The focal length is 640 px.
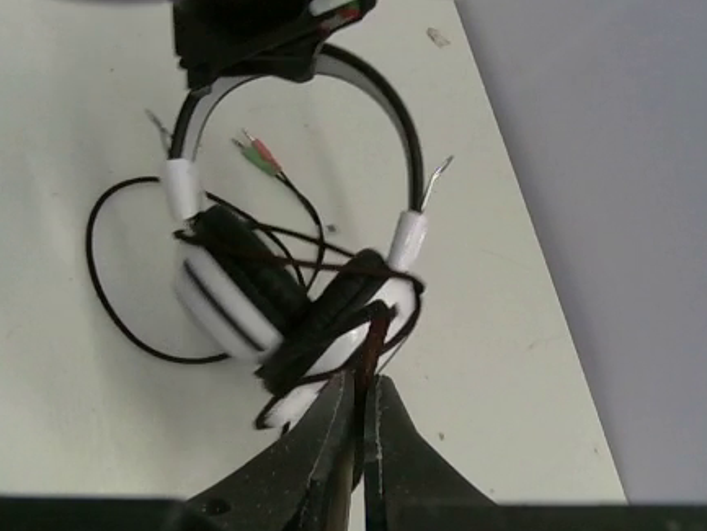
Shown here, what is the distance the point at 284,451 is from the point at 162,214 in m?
0.46

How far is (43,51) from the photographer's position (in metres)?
0.53

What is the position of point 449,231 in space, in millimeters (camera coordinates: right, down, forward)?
(102, -35, 677)

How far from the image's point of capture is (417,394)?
581 mm

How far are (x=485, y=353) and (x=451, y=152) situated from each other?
0.758 feet

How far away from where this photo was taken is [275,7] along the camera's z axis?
0.915 ft

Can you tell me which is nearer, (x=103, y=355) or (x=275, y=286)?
(x=275, y=286)

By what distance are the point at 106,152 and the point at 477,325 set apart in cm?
37.6

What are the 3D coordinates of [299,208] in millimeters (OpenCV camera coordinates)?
(-49, -51, 595)

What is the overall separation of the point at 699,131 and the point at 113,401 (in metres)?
0.55

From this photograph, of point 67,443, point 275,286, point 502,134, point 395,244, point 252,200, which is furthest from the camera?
point 502,134

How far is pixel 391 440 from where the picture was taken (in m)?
0.10

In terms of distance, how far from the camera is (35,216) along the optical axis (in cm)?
47.9

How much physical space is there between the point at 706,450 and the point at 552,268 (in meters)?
0.26

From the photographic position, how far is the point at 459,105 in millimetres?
757

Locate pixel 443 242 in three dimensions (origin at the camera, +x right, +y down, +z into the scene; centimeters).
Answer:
(9.4, -2.3, 66.6)

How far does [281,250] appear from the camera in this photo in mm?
571

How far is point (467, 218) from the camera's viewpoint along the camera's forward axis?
696 mm

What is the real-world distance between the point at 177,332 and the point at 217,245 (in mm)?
179

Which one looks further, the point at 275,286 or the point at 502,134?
the point at 502,134

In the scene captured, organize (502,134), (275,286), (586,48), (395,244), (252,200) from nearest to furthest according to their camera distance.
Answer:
1. (275,286)
2. (395,244)
3. (252,200)
4. (586,48)
5. (502,134)

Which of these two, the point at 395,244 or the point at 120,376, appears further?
the point at 120,376

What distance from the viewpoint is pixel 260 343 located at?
33.8 centimetres
